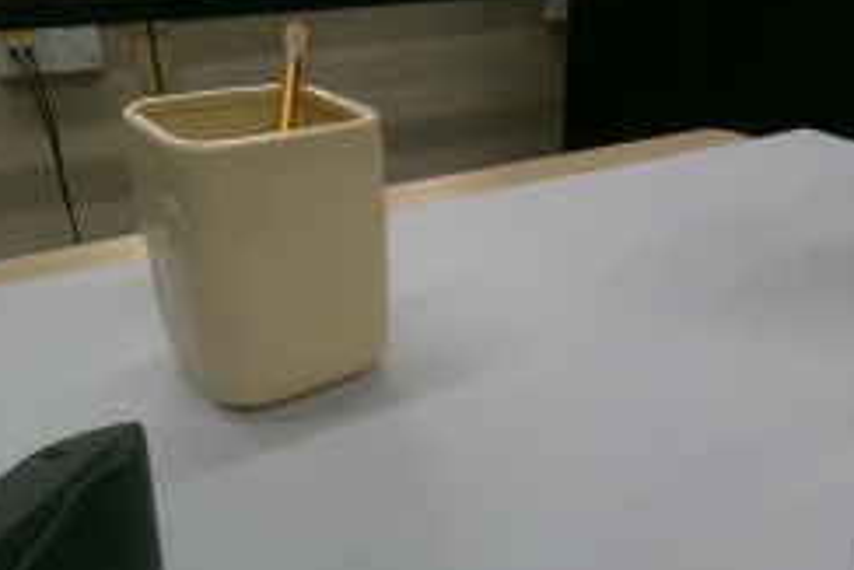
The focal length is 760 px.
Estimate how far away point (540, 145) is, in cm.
195.3
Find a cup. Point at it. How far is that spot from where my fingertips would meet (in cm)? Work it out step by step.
Where the fingertips would meet: pixel (507, 448), depth ≈ 11.4 cm
Cup: pixel (257, 197), depth ≈ 26.3 cm
Forward = object depth - fingertip depth = 26.3 - 11.4 = 14.9 cm
Right of the fingertips ≈ -7.4 cm
Down from the fingertips ≈ -7.7 cm
Distance = sqrt(forward^2 + right^2 + down^2) = sqrt(14.9^2 + (-7.4)^2 + (-7.7)^2) = 18.3 cm
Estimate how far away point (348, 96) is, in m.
1.610
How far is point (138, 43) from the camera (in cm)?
133.6
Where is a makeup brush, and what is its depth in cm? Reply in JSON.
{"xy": [295, 29], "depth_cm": 32.1}
